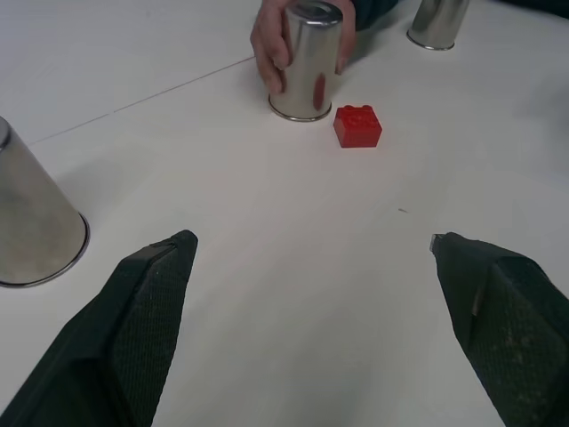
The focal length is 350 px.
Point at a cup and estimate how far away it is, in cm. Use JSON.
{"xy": [306, 61], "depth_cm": 29.1}
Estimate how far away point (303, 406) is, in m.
0.17
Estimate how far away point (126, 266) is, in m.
0.07
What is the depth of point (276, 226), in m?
0.24
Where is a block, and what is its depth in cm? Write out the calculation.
Position in the image: (357, 125)
Edges: (333, 126), (380, 126)
Size in the image = 380 - 333 = 47 px
Physical size ≈ 4.0 cm
Distance = focal length * physical size / size in the image = 350 * 4.0 / 47 = 29.8 cm
